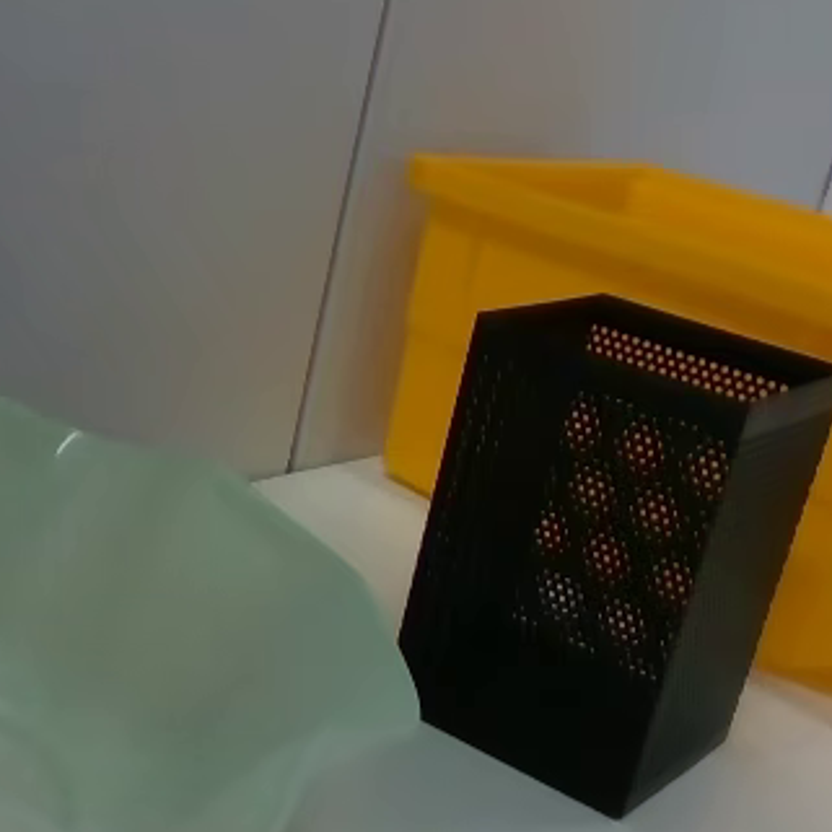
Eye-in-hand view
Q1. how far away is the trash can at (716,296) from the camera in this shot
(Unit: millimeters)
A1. 477 mm

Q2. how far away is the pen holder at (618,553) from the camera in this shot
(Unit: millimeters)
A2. 380 mm

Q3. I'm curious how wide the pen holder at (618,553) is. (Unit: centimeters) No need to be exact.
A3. 9 cm

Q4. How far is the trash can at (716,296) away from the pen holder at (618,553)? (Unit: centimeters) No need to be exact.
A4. 13 cm

